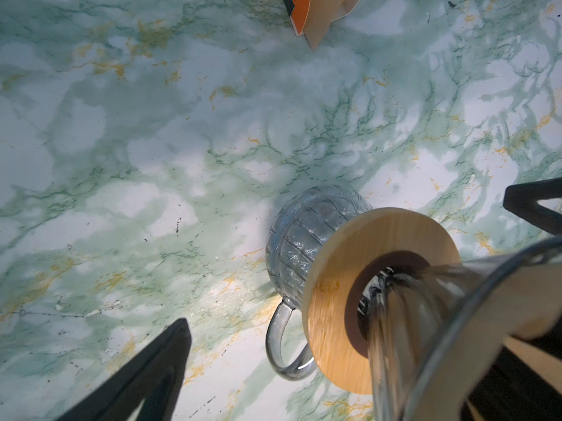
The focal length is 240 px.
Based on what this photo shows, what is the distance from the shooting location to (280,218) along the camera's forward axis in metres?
0.214

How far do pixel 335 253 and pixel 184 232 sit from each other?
14.1 centimetres

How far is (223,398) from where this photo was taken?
243 millimetres

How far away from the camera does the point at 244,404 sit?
0.816ft

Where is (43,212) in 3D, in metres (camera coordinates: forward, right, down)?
(0.188, -0.169, 0.001)

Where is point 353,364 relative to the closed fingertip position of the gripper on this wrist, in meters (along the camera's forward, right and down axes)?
(0.032, 0.031, 0.033)

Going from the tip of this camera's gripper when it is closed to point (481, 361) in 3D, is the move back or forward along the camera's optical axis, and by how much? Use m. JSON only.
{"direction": "back", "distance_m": 0.039}

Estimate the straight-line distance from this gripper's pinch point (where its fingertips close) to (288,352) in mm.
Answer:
175

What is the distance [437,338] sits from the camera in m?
0.060

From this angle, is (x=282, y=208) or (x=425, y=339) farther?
(x=282, y=208)

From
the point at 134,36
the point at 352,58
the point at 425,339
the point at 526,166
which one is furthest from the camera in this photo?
the point at 526,166

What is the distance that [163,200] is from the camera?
0.200m

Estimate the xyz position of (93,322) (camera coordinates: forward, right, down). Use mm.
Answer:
(209, -146, 82)

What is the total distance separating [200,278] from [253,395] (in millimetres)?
127

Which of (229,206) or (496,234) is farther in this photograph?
(496,234)

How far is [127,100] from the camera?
0.182m

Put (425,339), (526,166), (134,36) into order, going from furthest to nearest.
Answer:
(526,166) > (134,36) > (425,339)

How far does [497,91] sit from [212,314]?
14.59 inches

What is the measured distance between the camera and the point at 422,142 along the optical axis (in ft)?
0.758

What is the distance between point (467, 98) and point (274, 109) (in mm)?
212

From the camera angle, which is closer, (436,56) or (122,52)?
(122,52)

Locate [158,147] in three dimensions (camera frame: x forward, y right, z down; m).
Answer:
(0.192, -0.094, -0.047)

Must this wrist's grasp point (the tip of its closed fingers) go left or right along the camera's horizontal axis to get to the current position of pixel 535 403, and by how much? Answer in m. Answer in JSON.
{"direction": "right", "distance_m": 0.054}

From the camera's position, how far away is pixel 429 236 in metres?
0.125

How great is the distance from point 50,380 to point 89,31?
24.6 centimetres

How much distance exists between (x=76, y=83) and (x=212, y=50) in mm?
96

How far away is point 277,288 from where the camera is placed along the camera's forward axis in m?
0.226
